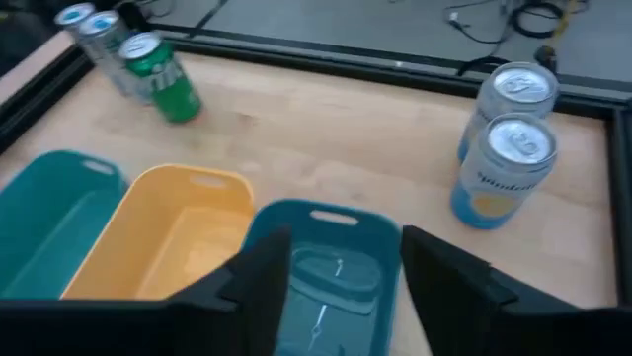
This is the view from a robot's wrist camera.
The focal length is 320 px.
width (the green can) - 0.068 m
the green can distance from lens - 0.406 m
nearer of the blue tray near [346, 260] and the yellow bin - the blue tray
